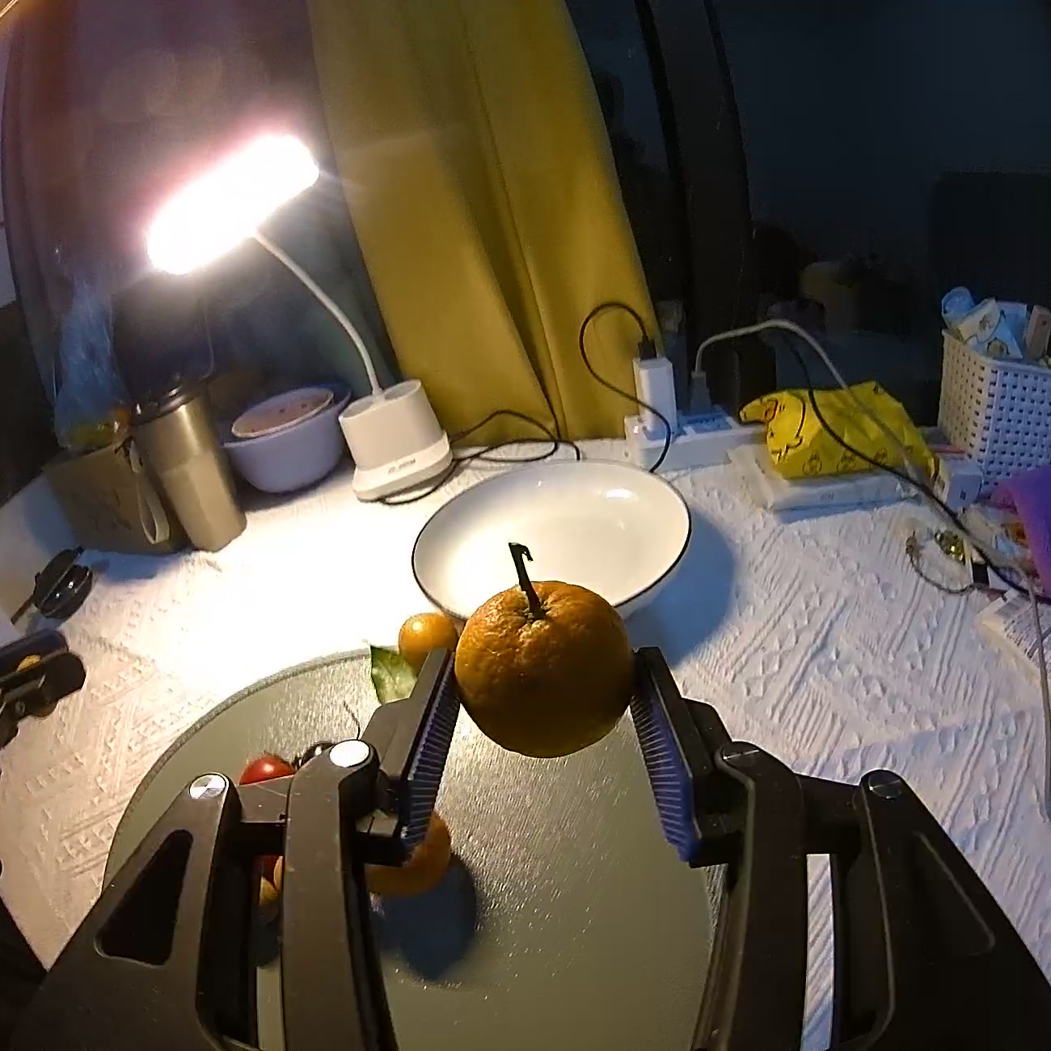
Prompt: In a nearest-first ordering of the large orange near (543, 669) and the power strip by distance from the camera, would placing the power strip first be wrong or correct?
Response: wrong

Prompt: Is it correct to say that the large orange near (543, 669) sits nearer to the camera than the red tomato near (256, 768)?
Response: yes

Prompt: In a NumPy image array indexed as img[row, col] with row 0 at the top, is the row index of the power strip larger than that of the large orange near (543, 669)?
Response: no

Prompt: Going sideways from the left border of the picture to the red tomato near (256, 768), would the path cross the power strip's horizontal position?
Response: no

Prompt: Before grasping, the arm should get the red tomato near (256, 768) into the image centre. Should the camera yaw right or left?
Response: left

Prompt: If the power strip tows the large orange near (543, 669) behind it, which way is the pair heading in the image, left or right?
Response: right

